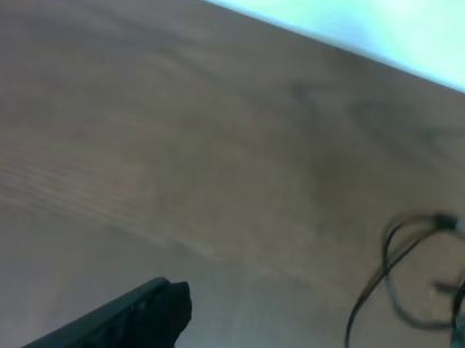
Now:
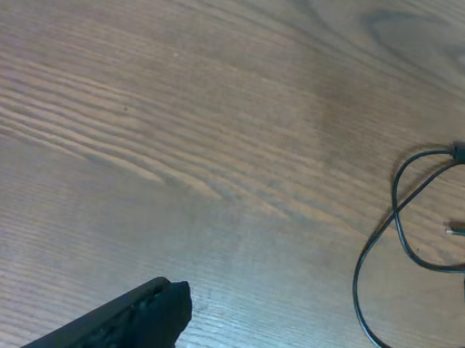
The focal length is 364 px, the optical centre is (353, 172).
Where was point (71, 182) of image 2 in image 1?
[88, 247]
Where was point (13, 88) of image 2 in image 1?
[48, 165]
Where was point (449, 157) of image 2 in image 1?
[432, 226]
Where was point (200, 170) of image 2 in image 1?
[206, 236]
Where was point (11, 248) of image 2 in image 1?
[24, 311]
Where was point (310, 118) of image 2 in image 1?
[305, 191]
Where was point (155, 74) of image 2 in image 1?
[172, 152]
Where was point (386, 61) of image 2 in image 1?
[371, 142]
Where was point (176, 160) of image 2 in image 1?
[185, 227]
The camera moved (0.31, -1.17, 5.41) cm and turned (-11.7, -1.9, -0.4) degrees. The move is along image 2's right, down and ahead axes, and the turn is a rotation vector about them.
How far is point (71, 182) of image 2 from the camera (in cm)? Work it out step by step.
Same point in image 1: (88, 247)
Lens distortion: small
With the camera's turn undone = (88, 247) rotated by (11.7, 1.9, 0.4) degrees = (111, 169)
Shift in x = 111 − 71 = 40 px
Pixels from centre = 111 − 353 = -242 px
Depth = (focal length × move right − pixels from centre × move ahead) / shift = (364 × 0.31 − (-242) × 5.41) / 40 = (112.84 − (-1309.22)) / 40 = 1422.06 / 40 = 35.6 cm
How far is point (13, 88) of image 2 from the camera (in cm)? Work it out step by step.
Same point in image 1: (48, 165)
Lens distortion: too large to triangulate
Depth by eye ≈ 36.0 cm
